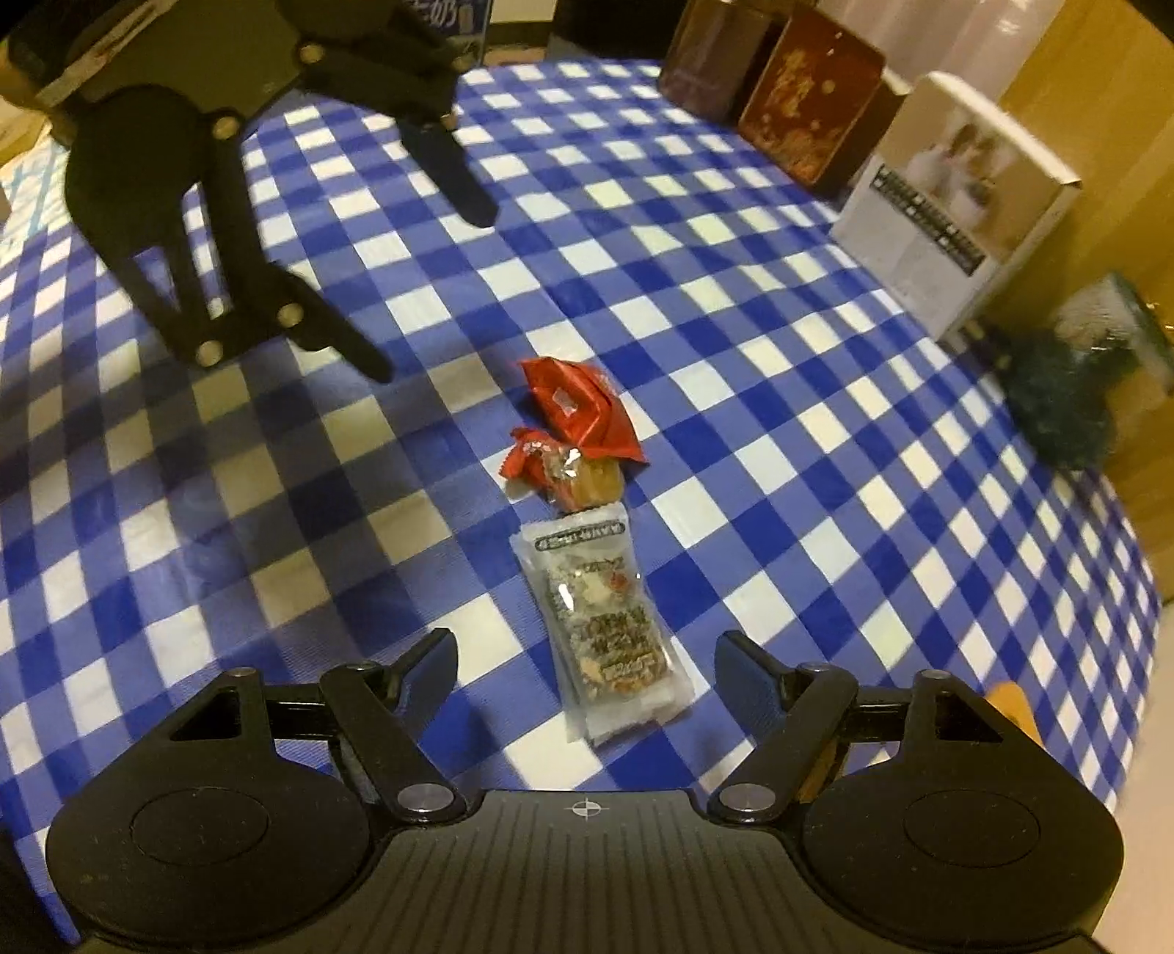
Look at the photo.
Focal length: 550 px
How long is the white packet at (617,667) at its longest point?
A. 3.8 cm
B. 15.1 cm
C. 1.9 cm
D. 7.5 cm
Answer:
D
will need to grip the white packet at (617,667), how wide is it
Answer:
3.6 cm
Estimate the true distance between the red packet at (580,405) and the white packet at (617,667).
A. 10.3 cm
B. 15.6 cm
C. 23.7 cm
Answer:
A
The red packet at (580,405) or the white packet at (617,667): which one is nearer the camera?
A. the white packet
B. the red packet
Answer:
A
